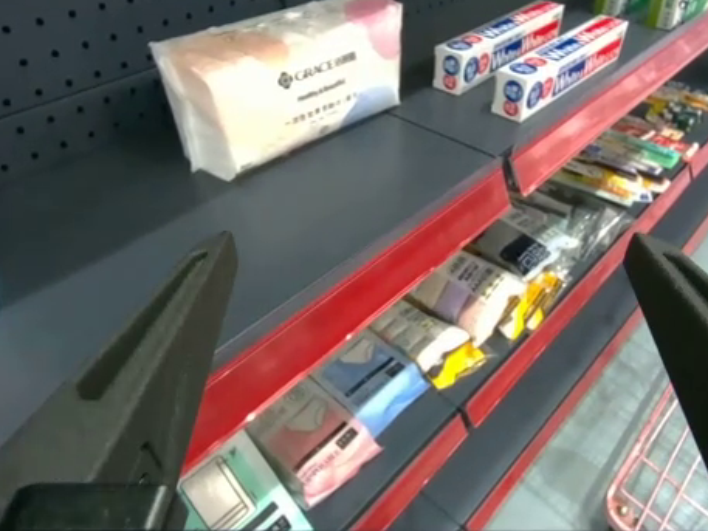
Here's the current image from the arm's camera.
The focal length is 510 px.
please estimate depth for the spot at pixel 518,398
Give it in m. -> Maybe 1.152 m.
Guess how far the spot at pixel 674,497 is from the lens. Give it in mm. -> I'd estimate 1037 mm.
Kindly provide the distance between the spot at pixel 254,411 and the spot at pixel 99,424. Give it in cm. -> ~24.9 cm
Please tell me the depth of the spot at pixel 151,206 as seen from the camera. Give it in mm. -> It's about 439 mm away.
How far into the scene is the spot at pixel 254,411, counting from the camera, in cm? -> That's 31.9 cm.
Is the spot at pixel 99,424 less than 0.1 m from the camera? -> yep
